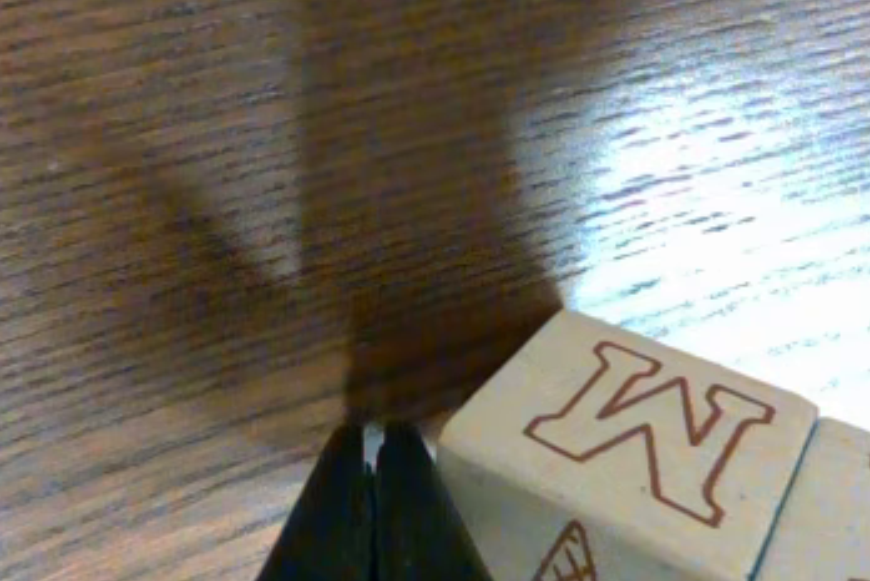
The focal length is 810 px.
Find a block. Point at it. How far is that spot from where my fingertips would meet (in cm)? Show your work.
Where the fingertips would meet: pixel (375, 465), depth ≈ 9.5 cm
Block: pixel (616, 452), depth ≈ 8.0 cm
Forward = object depth − fingertip depth = 8.0 − 9.5 = -1.5 cm
Right of the fingertips ≈ 2.4 cm
Down from the fingertips ≈ -0.6 cm
Distance = √(forward² + right² + down²) = √((-1.5)² + 2.4² + (-0.6)²) = 2.9 cm
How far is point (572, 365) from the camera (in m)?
0.093
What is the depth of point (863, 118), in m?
0.110
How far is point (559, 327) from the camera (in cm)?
10.0
